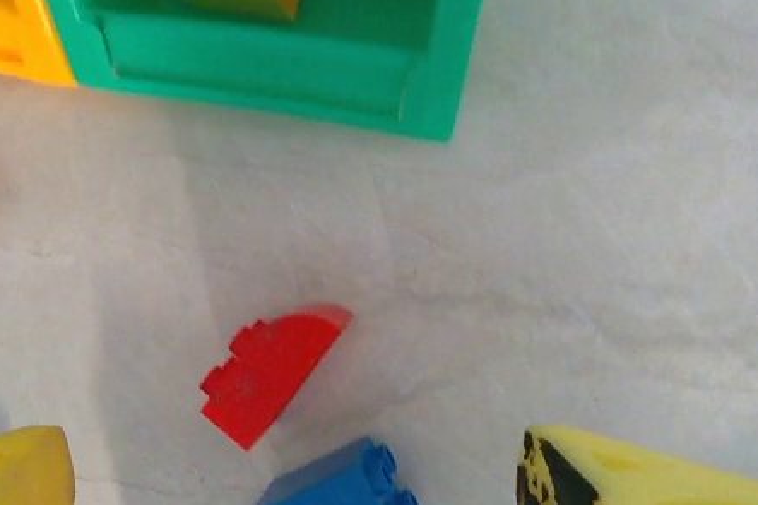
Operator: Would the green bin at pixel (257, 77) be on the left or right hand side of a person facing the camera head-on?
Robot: Right
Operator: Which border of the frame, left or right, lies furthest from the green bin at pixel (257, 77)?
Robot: Right
